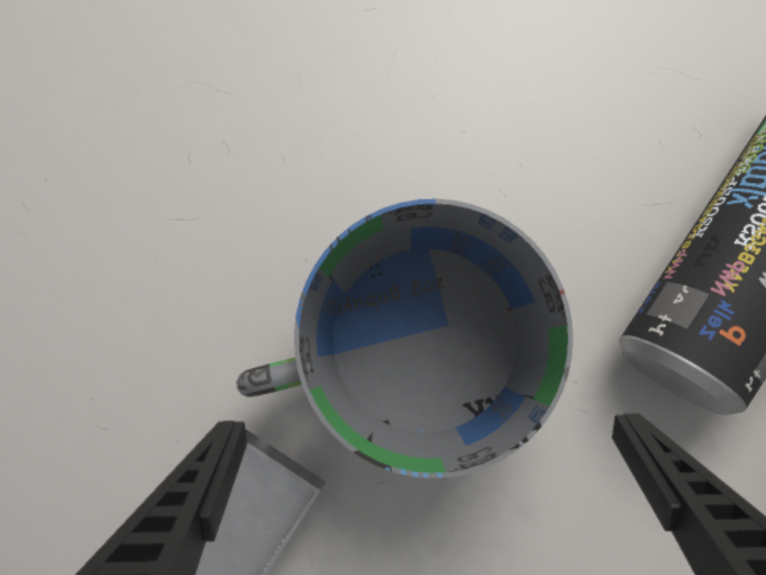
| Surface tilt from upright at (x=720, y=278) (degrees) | 56° |
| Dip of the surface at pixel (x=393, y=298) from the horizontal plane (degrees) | 0° |
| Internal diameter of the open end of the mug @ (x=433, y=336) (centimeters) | 8.7 centimetres |
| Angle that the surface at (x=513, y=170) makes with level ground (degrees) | 0° |
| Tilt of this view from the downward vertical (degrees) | 6° |
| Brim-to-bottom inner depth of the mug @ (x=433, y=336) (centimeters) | 7.1 centimetres |
